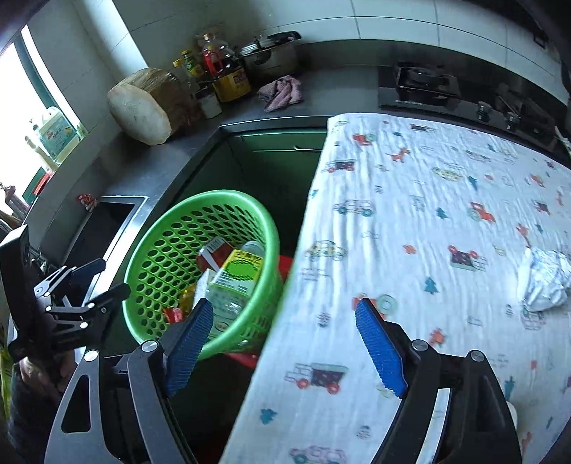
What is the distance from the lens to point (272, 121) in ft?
1.746

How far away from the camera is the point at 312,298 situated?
22.3 cm

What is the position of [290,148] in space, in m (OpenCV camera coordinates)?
(0.013, -0.230, 0.584)

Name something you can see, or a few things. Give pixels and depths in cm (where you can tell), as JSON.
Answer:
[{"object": "basket", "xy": [167, 232], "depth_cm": 36.8}, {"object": "stove", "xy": [429, 87], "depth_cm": 44.8}, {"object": "crumpled white paper ball", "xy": [545, 275]}, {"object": "printed tablecloth", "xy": [429, 199], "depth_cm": 25.0}]

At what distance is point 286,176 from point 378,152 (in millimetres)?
390

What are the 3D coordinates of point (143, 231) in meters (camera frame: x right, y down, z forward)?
(-0.310, -0.004, 0.420)

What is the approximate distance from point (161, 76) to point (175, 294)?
58.9 centimetres

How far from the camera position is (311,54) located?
706 millimetres

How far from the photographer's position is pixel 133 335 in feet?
0.757

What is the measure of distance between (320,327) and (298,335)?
0.024 metres

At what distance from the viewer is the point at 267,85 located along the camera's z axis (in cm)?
59.8

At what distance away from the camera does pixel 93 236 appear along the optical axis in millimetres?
575

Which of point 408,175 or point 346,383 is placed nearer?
point 346,383

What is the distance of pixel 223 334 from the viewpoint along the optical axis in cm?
20.7

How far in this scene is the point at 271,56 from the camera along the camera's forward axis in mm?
604

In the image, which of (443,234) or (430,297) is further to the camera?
(443,234)

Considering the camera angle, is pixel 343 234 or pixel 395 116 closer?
pixel 343 234

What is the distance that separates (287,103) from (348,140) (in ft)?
0.936
